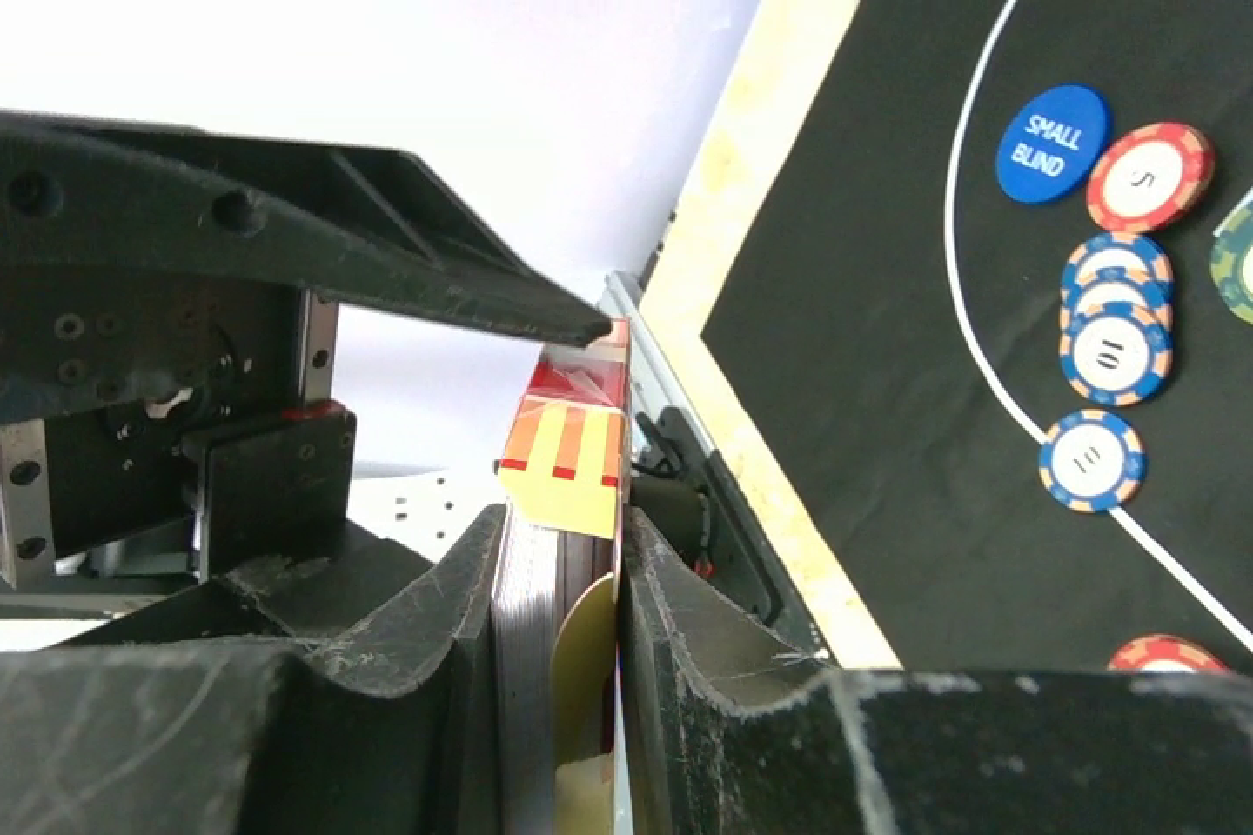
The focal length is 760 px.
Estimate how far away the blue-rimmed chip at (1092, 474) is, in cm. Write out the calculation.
True span ≈ 4.0 cm
Opposite edges: (1092, 409), (1092, 512)
Span in pixels = 512 − 409 = 103 px
Distance = focal length × true span ÷ span in pixels = 760 × 4.0 ÷ 103 = 29.5 cm
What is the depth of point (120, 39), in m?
0.53
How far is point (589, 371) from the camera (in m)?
0.17
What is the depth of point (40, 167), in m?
0.13
